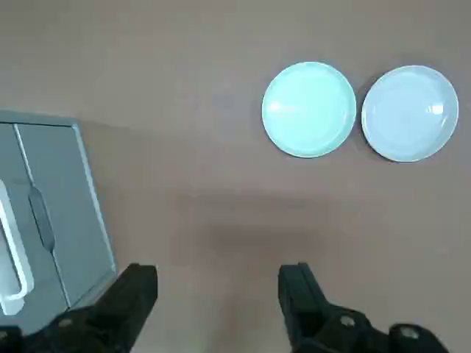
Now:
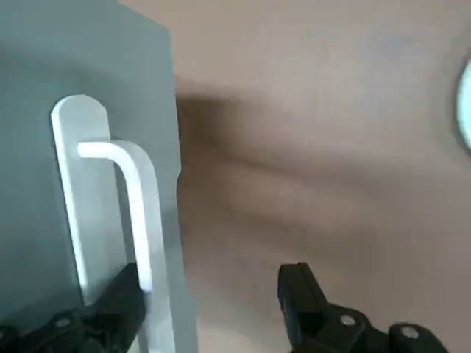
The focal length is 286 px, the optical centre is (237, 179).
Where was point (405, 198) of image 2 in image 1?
[254, 175]
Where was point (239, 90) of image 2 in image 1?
[153, 130]
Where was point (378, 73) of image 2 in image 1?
[226, 112]
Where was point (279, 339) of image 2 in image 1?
[206, 283]
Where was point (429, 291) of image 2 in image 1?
[278, 224]
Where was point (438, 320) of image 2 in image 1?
[287, 239]
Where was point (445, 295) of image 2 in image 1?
[286, 223]
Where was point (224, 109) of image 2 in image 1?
[145, 142]
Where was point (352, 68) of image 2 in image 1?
[213, 111]
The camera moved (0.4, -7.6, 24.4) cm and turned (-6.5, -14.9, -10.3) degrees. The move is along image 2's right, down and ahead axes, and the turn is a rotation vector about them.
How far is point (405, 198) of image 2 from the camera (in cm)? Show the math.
Match in image 1: (254, 175)
Lens distortion: small
With the camera's turn undone = (254, 175) rotated by (6.5, 14.9, 10.3) degrees = (335, 152)
Shift in x = 335 − 405 = -70 px
Pixels from centre = 335 − 237 = 98 px
Depth = (focal length × move right − pixels from centre × move ahead) ÷ shift = (286 × 0.4 − 98 × 24.4) ÷ (-70) = (114.4 − 2391.2) ÷ (-70) = -2276.8 ÷ (-70) = 32.5 cm
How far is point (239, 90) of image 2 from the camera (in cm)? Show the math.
Match in image 1: (153, 130)
Lens distortion: small
With the camera's turn undone = (153, 130) rotated by (6.5, 14.9, 10.3) degrees = (241, 91)
Shift in x = 241 − 239 = 2 px, too small to triangulate
Depth ≈ 35.6 cm
